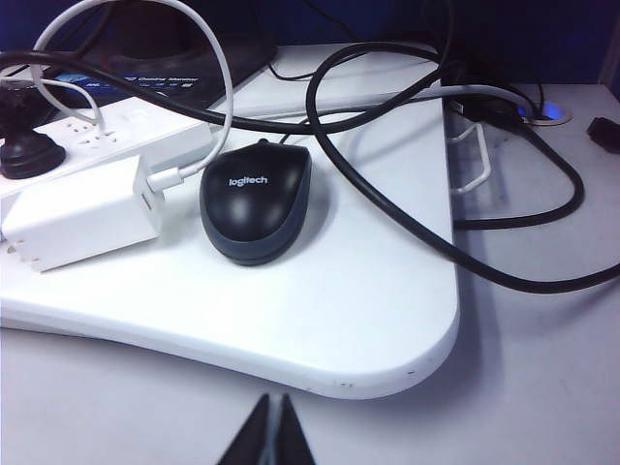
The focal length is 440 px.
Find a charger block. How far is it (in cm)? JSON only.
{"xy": [91, 212], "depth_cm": 21.7}
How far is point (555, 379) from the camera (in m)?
0.231
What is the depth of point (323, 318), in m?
0.196
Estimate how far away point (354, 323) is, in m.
0.192
